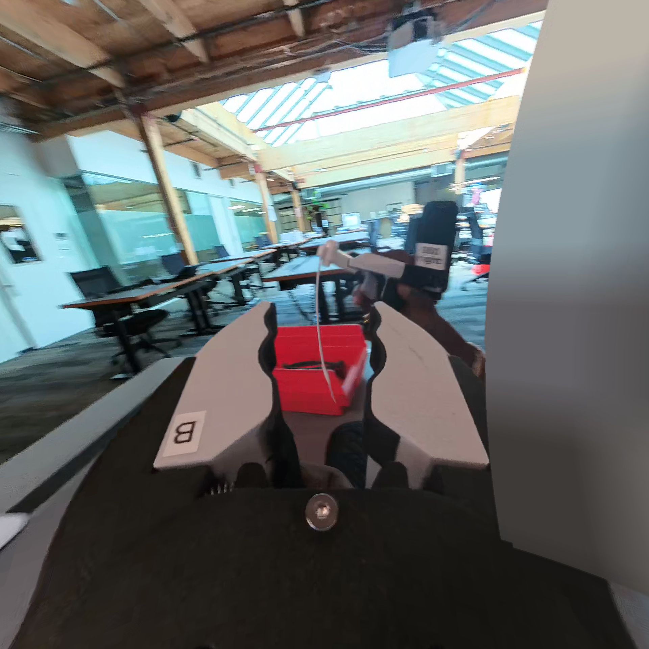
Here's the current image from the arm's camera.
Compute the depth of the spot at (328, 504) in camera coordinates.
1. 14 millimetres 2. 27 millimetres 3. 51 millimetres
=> 3
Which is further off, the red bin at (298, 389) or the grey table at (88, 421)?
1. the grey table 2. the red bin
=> 1
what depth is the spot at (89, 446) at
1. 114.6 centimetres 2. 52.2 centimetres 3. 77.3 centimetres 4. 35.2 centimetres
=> 2
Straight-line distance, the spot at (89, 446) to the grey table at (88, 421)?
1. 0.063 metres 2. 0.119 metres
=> 2
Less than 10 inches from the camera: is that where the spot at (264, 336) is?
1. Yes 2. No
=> 1
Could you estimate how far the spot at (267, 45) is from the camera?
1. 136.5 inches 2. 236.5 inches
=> 1
